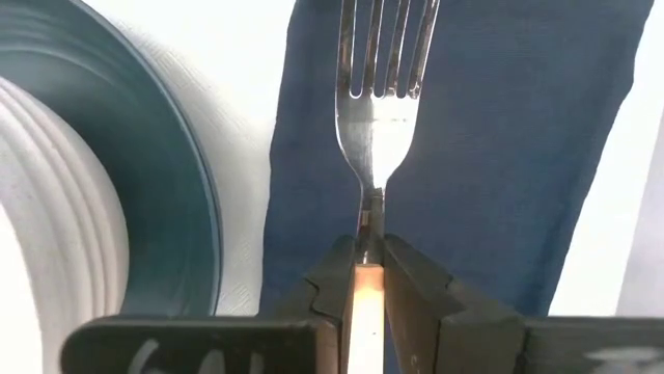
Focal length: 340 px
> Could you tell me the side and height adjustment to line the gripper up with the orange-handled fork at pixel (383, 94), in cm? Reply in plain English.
It needs 0.5 centimetres right and 4.6 centimetres up.
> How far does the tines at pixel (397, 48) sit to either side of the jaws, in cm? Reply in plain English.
Roughly 1.0 centimetres right for the tines at pixel (397, 48).
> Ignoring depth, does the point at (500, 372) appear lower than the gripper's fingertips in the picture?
Yes.
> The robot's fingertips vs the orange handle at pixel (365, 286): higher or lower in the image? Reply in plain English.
The robot's fingertips are higher in the image.
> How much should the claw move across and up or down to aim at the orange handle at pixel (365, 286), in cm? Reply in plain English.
That's 0.2 centimetres left and 0.2 centimetres down.
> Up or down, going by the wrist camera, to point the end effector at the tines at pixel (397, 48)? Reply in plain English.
Head up to aim at the tines at pixel (397, 48).
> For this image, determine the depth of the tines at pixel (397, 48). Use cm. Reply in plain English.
Estimated at 10.7 centimetres.
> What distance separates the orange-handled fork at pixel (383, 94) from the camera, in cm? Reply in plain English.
It's 10.6 centimetres away.
